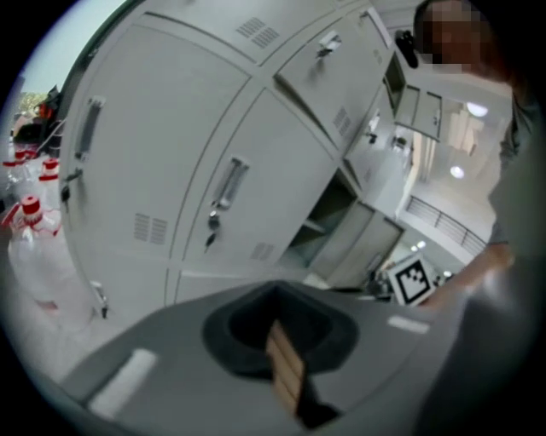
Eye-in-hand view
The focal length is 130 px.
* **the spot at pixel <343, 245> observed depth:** 21.4 in.
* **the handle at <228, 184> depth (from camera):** 9.3 in.
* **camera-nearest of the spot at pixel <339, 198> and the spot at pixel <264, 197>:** The spot at pixel <264, 197>.
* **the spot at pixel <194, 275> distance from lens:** 11.8 in.
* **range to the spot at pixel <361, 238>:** 19.8 in.
